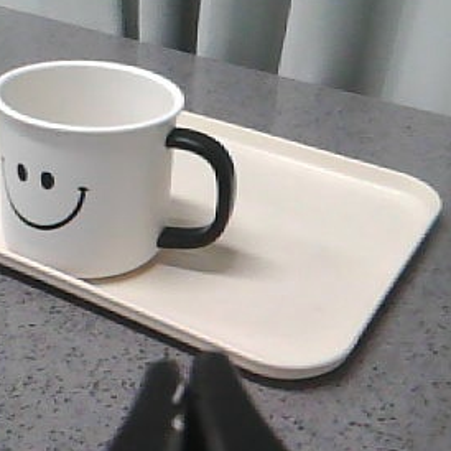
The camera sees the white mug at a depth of thirty-six centimetres.
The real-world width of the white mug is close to eleven centimetres.
